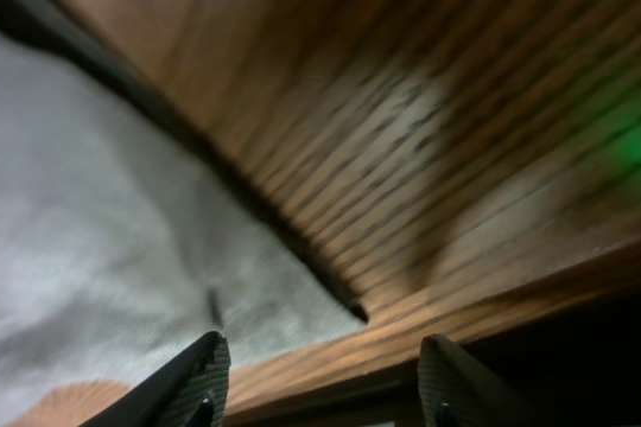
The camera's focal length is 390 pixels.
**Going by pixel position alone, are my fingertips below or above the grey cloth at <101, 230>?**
below

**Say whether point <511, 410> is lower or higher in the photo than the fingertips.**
lower

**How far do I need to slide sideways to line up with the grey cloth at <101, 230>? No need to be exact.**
5 centimeters left

